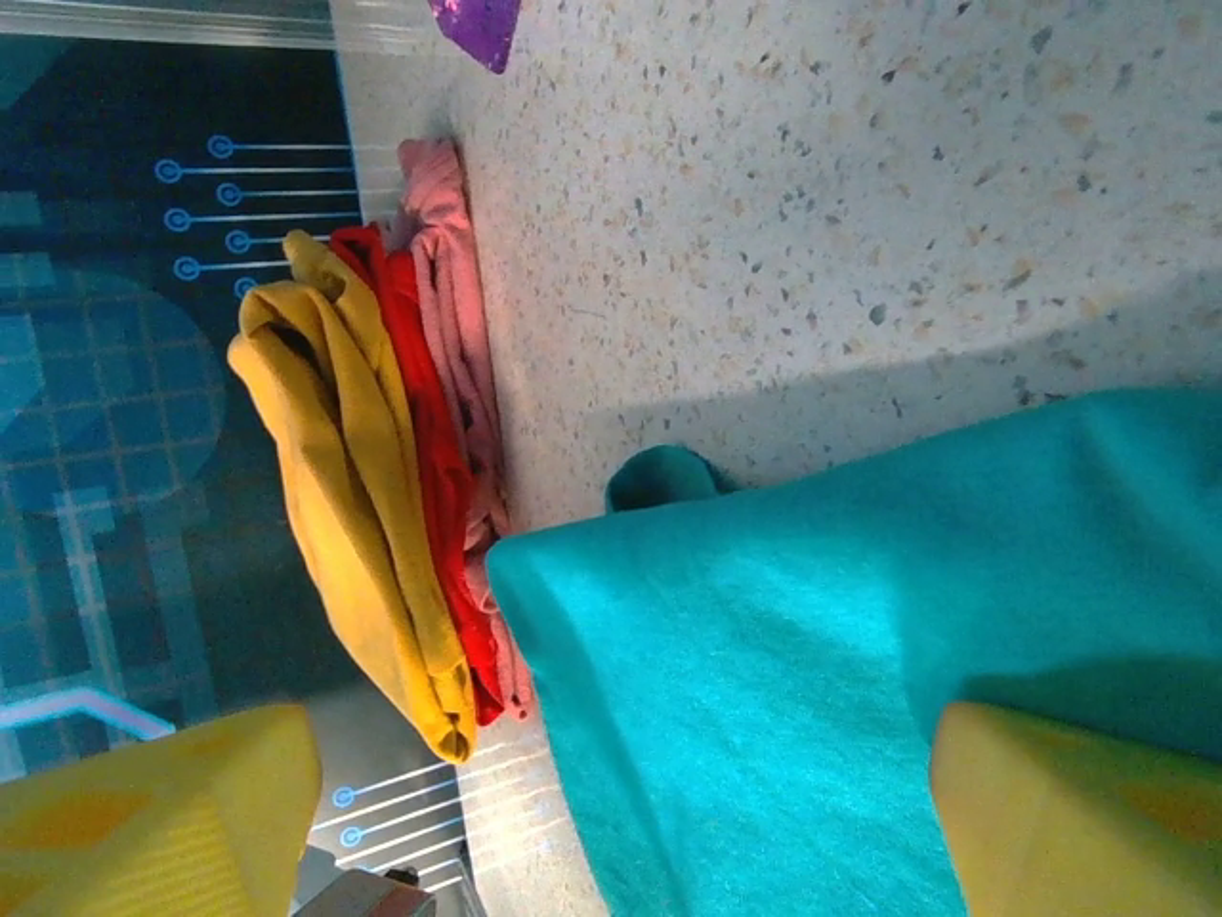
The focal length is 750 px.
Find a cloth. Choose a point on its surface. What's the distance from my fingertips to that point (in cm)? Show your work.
Where the fingertips would meet: at (624, 743), depth ≈ 9.3 cm
Cloth: at (312, 354), depth ≈ 28.5 cm
Forward = object depth - fingertip depth = 28.5 - 9.3 = 19.2 cm
Right of the fingertips ≈ -11.7 cm
Down from the fingertips ≈ -7.7 cm
Distance = sqrt(forward^2 + right^2 + down^2) = sqrt(19.2^2 + (-11.7)^2 + (-7.7)^2) = 23.8 cm
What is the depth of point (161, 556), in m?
0.573
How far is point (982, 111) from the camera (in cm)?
9.4
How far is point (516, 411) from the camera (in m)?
0.292
